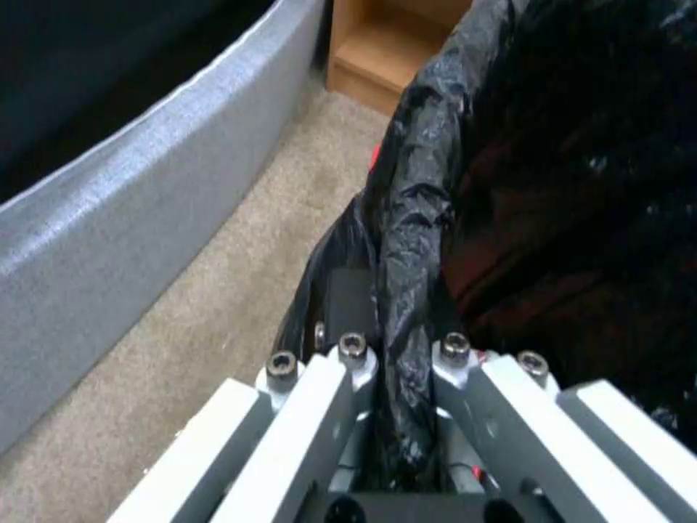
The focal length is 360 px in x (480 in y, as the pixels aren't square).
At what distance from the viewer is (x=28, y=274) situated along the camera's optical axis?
0.989 feet

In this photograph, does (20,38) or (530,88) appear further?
(20,38)

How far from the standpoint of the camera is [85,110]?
0.321 meters

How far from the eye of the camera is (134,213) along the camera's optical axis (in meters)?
0.378

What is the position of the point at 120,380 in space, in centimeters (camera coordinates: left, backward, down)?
(27.9, -42.9, 11.0)

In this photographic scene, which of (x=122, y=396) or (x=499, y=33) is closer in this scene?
(x=499, y=33)

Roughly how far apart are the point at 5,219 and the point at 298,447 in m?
0.362

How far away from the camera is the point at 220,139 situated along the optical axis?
462mm

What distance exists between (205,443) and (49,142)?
346 mm

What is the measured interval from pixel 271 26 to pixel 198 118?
0.646 feet

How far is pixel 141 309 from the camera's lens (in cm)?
46.0

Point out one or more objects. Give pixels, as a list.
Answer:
- black bag (413, 217)

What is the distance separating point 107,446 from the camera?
1.289ft

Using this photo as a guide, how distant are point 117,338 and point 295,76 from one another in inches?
16.73

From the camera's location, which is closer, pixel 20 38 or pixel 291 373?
pixel 291 373

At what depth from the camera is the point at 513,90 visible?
0.553 feet

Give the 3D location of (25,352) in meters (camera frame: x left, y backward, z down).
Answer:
(0.308, -0.333, 0.066)

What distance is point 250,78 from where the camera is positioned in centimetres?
48.3
